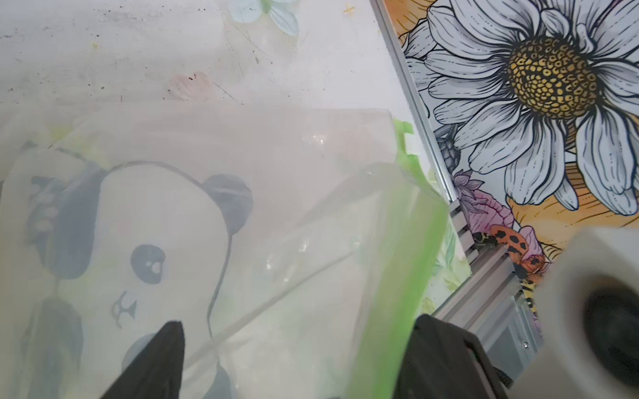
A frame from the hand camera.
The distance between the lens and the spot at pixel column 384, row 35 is 44.8 centimetres.
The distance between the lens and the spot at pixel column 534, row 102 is 42.8 centimetres.
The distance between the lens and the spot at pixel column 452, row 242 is 47.4 centimetres.
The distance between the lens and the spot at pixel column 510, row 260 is 54.8 centimetres.
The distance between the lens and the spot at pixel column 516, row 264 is 54.4 centimetres.
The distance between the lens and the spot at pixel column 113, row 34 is 25.2 centimetres.
